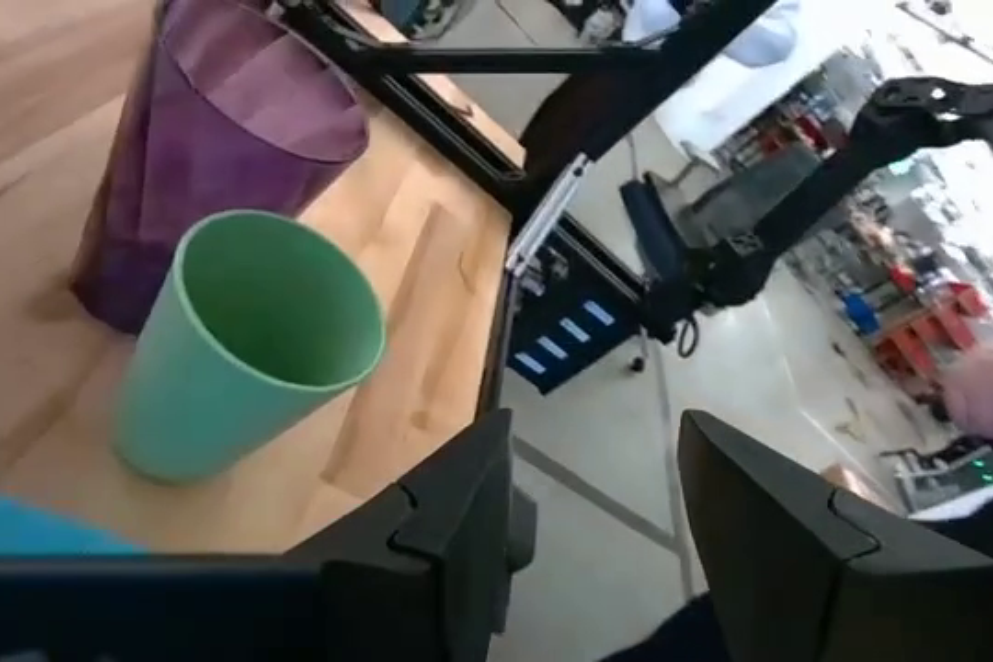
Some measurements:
How distant is the tumbler at (217,127) from the gripper fingertips, in inches? Leave out the unit. -> 7.9
